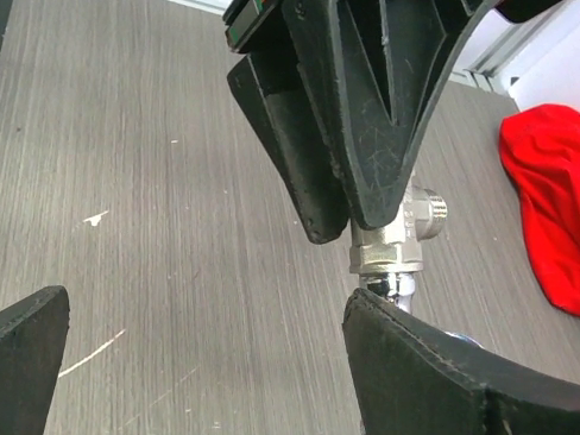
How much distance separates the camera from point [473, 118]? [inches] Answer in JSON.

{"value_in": 30}

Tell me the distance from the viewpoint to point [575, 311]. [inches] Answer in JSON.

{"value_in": 23}

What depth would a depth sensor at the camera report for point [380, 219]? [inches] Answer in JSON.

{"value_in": 7}

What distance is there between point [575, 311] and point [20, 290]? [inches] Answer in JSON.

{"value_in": 22}

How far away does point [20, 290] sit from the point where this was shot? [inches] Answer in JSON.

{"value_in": 13}

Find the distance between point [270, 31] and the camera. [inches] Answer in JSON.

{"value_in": 7}

